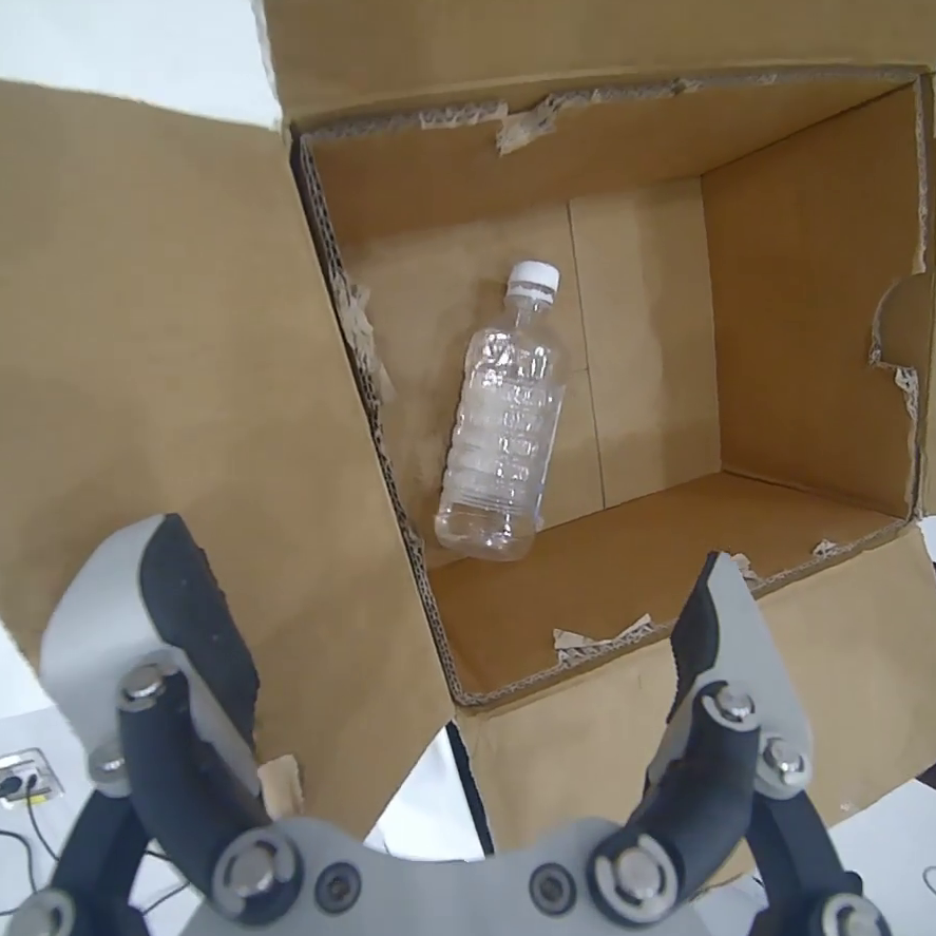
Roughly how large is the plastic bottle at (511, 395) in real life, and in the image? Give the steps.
Actual size ≈ 18.3 cm
Endpoints: (482, 558), (536, 262)
Size in pixels = √((536 - 482)² + (558 - 262)²) = 301 px
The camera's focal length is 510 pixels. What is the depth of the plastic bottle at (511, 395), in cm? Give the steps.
Depth = focal length × actual size / size in pixels = 510 × 18.3 / 301 = 31.0 cm
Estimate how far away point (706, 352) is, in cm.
39.2
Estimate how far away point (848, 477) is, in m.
0.32
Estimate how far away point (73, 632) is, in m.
0.09
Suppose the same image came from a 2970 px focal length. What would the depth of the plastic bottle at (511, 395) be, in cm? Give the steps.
Depth = focal length × actual size / size in pixels = 2970 × 18.3 / 301 = 180.6 cm
